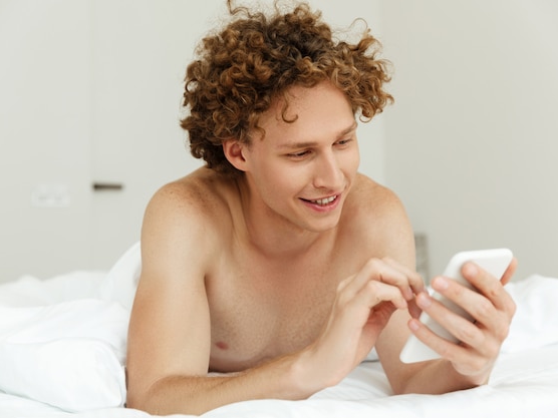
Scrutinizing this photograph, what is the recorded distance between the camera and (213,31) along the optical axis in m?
1.74

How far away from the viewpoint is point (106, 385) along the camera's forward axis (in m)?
1.28

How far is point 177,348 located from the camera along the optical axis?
52.1 inches

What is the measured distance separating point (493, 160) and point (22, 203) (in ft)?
7.58

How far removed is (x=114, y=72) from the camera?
3.95 m

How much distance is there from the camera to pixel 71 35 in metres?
3.83

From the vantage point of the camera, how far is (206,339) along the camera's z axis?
1400 mm

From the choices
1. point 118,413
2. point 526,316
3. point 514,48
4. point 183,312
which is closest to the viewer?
point 118,413

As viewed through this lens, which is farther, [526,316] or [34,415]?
[526,316]

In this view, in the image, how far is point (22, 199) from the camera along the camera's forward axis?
3.81m

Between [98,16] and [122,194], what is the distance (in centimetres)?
93

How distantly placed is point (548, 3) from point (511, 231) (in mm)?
1003

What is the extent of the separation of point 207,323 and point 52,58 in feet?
9.13

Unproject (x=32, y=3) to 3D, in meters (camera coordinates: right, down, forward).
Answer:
(-1.25, -1.04, 3.85)

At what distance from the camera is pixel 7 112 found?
379 centimetres

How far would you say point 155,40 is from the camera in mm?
4052

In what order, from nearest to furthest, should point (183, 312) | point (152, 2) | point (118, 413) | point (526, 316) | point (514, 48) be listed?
point (118, 413)
point (183, 312)
point (526, 316)
point (514, 48)
point (152, 2)

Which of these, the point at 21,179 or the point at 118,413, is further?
the point at 21,179

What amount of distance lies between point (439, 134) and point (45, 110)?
2.03 metres

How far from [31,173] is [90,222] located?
38cm

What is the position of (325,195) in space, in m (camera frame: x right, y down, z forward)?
(0.09, -0.02, 1.43)

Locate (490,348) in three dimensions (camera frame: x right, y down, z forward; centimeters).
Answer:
(30, 20, 107)

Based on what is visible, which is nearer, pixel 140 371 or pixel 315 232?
pixel 140 371
